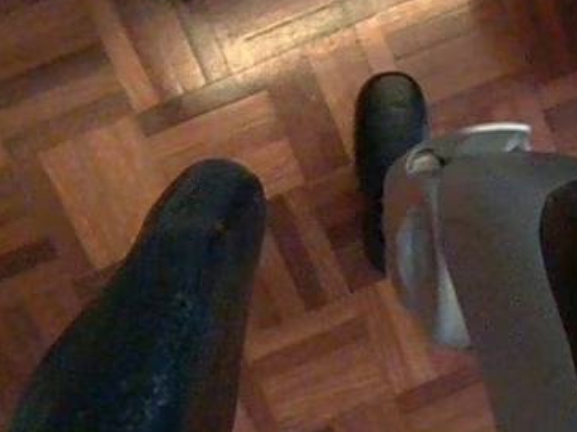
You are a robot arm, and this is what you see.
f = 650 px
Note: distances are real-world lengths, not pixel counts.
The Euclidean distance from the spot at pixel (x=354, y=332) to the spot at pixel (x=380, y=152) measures 0.183 m.
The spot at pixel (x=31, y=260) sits 0.626 m from the camera.
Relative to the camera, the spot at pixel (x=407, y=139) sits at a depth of 0.576 m.
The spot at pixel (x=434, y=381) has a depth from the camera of 0.645 m.
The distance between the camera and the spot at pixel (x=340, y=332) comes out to 0.641 m.
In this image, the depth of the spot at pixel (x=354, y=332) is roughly 0.640 m.
